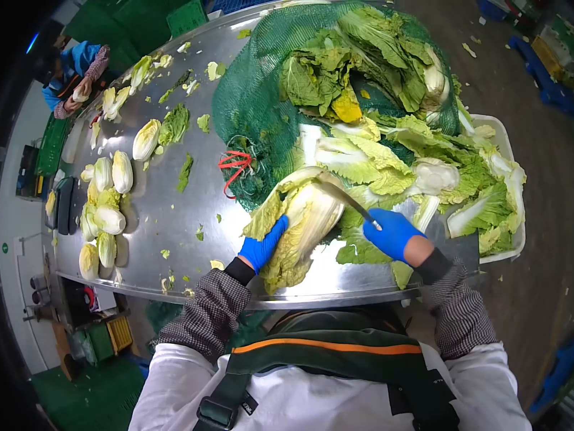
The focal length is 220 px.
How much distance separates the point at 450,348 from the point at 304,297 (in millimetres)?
339

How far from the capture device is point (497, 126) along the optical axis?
498 mm

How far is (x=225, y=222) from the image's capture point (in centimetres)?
54.5

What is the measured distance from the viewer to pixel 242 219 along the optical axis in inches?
21.10

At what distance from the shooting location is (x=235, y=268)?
392 millimetres

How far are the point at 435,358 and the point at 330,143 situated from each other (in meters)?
0.448

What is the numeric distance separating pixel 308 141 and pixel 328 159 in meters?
0.074

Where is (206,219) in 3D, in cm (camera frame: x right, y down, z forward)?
(-21.4, 1.0, 55.8)

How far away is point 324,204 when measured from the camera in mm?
367

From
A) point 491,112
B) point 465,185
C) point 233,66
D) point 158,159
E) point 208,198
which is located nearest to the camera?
point 465,185

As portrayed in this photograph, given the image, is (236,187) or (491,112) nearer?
(236,187)

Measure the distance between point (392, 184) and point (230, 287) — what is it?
37.2cm

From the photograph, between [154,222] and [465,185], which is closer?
[465,185]

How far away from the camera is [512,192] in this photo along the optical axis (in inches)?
18.62

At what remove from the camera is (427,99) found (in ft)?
1.148

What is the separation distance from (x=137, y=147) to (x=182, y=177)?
239 millimetres

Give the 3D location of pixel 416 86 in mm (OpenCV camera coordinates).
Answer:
(254, -272, 334)

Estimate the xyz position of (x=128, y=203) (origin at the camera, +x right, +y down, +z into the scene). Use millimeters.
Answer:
(-603, -49, 670)

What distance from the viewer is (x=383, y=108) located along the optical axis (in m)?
0.450

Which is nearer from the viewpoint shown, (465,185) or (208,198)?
(465,185)

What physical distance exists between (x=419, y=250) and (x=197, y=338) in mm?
363

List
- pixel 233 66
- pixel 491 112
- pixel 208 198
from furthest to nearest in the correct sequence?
pixel 491 112
pixel 208 198
pixel 233 66

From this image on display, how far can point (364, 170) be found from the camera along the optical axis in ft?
1.429
